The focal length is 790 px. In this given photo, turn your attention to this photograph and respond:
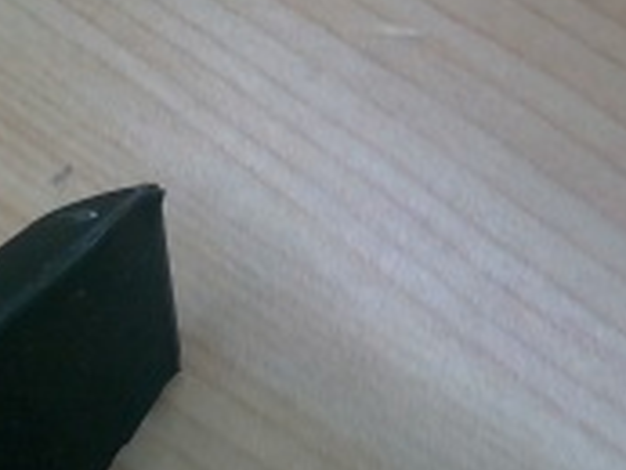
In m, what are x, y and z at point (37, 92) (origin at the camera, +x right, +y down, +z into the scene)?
(-0.040, -0.022, 0.125)

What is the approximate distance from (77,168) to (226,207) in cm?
2.3

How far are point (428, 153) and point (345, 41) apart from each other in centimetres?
2.4

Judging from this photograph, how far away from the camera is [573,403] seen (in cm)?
9.3

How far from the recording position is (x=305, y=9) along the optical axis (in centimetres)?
12.4

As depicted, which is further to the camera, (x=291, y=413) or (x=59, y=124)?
(x=59, y=124)

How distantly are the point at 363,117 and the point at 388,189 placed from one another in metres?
0.012

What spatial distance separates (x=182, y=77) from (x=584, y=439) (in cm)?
7.7

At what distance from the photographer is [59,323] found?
0.071 meters

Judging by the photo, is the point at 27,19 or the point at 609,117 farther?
the point at 27,19

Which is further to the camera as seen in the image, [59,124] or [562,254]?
[59,124]

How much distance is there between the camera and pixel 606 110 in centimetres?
10.8

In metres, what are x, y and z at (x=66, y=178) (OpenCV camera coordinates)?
(-0.033, -0.008, 0.118)

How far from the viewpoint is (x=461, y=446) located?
0.309 ft

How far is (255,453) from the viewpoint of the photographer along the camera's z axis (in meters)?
0.098

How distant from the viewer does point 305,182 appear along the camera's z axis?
112mm

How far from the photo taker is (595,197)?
10.3cm

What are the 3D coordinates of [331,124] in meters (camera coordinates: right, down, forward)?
(0.003, -0.016, 0.115)

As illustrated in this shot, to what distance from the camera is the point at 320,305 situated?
0.104 m

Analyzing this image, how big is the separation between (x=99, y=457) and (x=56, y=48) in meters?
0.072

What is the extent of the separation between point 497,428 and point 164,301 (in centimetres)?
4.1
